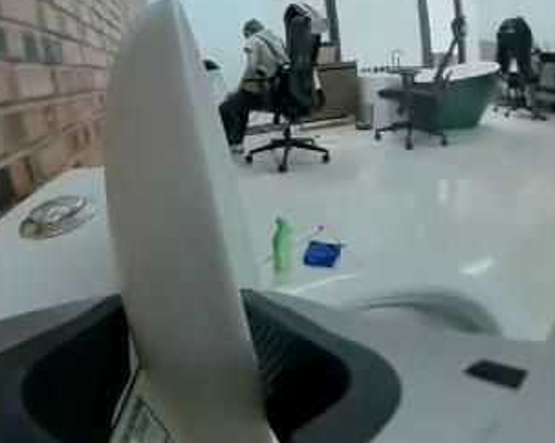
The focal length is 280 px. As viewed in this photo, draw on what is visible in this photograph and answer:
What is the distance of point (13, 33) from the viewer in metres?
0.195

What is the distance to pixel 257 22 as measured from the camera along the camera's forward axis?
2030 millimetres

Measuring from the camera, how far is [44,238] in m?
0.162

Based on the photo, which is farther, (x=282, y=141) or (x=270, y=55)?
(x=282, y=141)

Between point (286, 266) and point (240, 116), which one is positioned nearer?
point (286, 266)

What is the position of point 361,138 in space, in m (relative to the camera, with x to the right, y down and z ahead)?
(0.889, -0.814, 2.848)

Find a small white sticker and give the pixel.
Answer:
(138,440)

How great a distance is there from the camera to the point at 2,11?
0.539 ft

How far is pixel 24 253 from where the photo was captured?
146 millimetres

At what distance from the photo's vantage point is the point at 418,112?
2.502 meters

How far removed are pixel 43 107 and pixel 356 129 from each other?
327.6 cm

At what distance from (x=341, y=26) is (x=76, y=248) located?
412.5cm

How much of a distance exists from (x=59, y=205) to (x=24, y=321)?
0.549 feet

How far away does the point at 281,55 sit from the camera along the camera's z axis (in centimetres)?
195.1

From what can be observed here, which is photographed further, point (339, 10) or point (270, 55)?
point (339, 10)

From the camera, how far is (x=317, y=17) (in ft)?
5.442

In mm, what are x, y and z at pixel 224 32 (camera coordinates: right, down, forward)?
(-468, -2051, 2540)

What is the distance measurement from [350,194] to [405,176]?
507 mm
